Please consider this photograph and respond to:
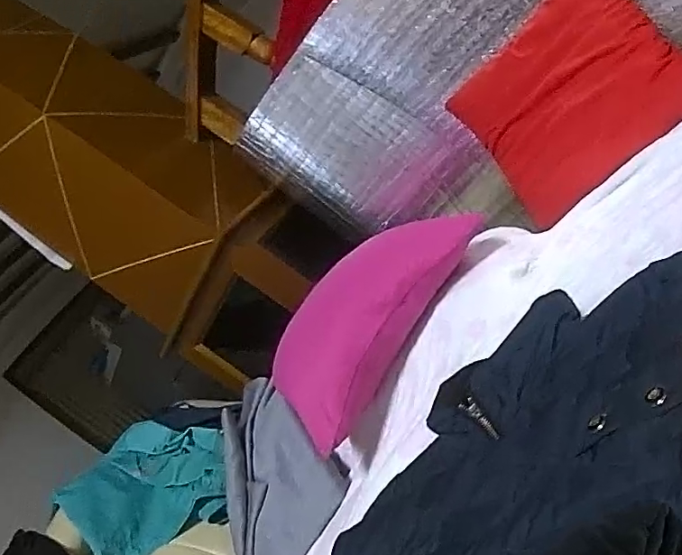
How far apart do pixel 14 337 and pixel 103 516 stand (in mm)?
4417

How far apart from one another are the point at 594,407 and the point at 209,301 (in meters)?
1.106

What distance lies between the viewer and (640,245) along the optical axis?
20.30 inches

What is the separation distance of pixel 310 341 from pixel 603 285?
18.25 inches

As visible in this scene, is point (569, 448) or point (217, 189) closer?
point (569, 448)

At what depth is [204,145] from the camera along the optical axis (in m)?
1.410

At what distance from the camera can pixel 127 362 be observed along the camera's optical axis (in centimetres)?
477.3

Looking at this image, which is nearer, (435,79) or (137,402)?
(435,79)

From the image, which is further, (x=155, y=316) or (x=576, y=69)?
(x=155, y=316)

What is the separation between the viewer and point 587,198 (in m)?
0.758

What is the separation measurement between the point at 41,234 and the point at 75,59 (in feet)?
1.627

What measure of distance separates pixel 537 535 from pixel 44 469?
472.3 cm

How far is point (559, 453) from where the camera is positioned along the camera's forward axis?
0.323 meters

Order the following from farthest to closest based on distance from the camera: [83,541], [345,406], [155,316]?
[155,316] > [83,541] > [345,406]

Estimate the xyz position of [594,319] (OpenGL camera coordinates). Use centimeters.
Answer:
(19.4, -2.7, -39.8)

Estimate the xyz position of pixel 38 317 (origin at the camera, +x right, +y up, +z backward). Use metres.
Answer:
(-2.915, -0.148, -4.788)

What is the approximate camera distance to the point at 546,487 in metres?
0.308

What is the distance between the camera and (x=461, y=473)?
1.355ft

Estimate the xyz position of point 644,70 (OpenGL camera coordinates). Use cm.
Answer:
(44.5, 36.7, -75.9)

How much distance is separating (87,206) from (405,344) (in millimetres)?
924

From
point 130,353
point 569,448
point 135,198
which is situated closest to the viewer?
point 569,448

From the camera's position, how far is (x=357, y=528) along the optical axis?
1.770 ft

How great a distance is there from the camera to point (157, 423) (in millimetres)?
1251
